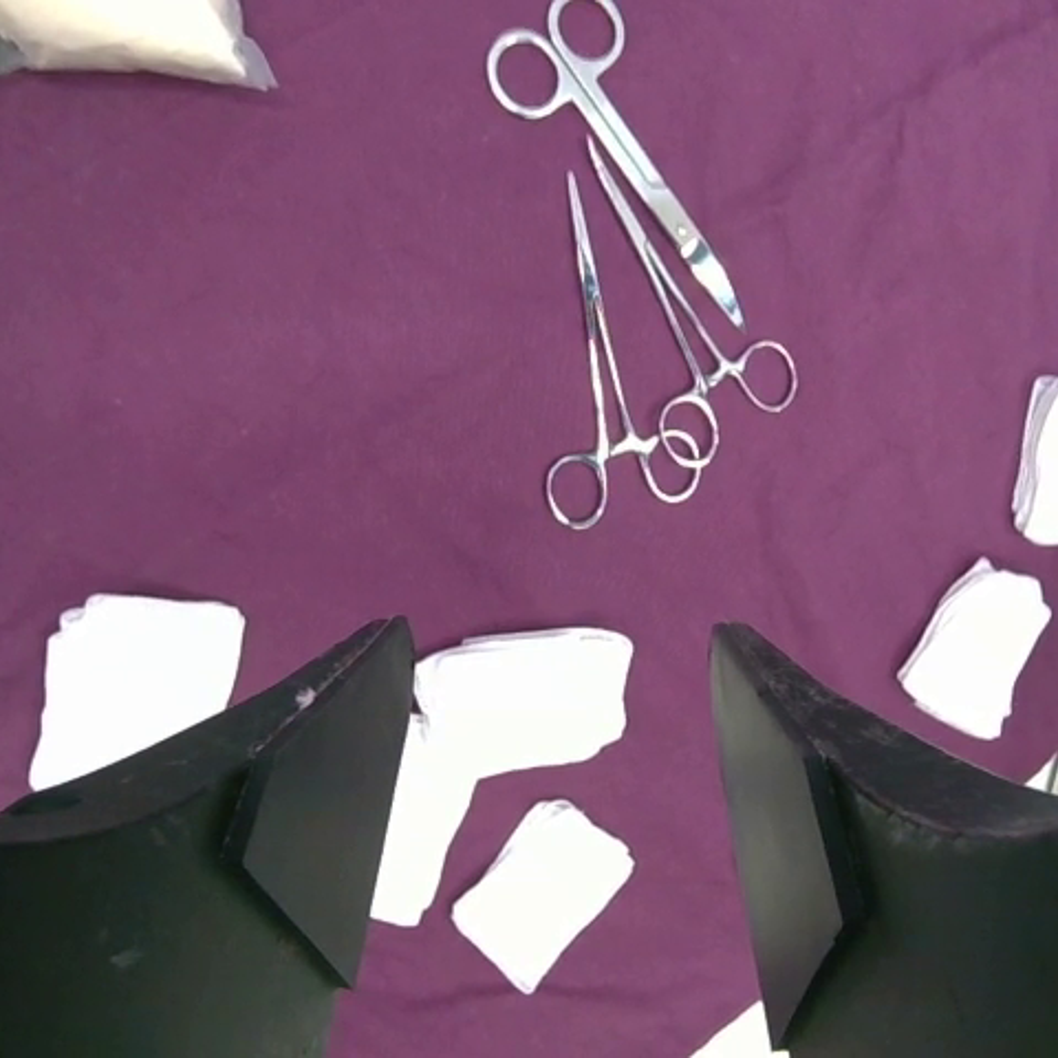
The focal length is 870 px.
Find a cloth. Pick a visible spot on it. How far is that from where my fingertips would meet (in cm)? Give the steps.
Where the fingertips would meet: at (558, 635), depth ~ 14.9 cm
Cloth: at (558, 869), depth ~ 35.1 cm
Forward = object depth - fingertip depth = 35.1 - 14.9 = 20.2 cm
Right of the fingertips ~ -0.8 cm
Down from the fingertips ~ 11.8 cm
Distance = sqrt(forward**2 + right**2 + down**2) = sqrt(20.2**2 + (-0.8)**2 + 11.8**2) = 23.4 cm
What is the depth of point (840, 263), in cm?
34.4
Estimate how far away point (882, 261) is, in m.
0.349
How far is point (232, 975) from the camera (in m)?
0.077
